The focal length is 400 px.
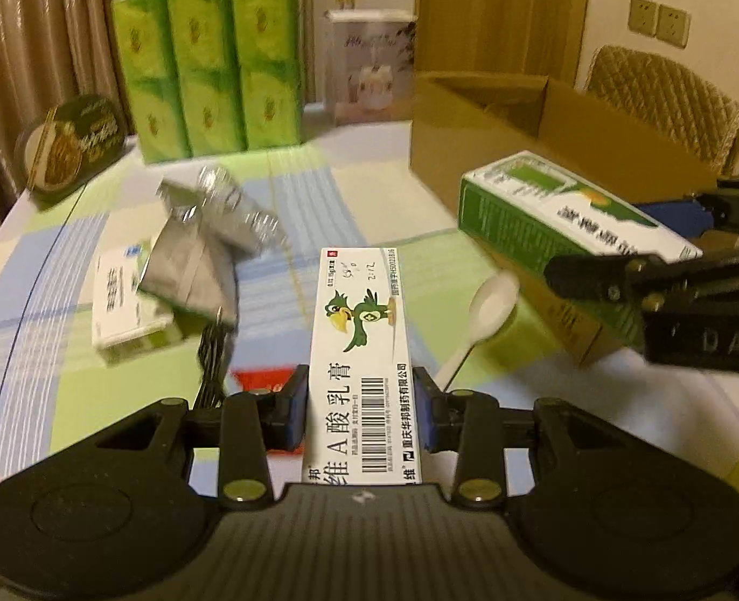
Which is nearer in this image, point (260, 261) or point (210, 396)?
point (210, 396)

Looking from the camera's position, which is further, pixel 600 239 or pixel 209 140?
pixel 209 140

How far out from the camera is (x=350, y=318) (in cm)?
16.2

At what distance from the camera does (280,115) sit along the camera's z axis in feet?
1.66

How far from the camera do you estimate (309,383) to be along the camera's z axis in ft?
0.46

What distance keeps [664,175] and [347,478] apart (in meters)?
0.44

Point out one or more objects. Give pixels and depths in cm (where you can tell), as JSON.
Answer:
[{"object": "black cable", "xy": [212, 366]}, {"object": "red packet", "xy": [263, 385]}, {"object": "small white medicine box", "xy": [123, 301], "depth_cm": 28.2}, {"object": "white ointment box", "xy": [363, 344], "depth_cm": 15.3}, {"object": "white spoon", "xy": [484, 312], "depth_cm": 30.9}, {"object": "silver foil pouch", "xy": [193, 269], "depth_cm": 29.2}]

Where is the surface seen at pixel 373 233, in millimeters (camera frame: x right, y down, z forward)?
(3, -66, 395)

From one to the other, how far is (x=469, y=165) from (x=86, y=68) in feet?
4.60

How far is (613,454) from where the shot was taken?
0.06 meters

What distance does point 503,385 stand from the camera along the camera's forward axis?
0.875 feet

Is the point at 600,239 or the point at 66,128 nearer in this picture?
the point at 600,239

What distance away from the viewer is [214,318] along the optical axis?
28.9 centimetres

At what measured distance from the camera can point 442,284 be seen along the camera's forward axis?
34.4cm

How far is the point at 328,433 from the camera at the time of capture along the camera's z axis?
12.7 centimetres

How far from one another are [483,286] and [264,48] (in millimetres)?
404

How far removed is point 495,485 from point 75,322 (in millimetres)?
366

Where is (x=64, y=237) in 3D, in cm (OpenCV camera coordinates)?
(-36.8, -7.0, 38.0)
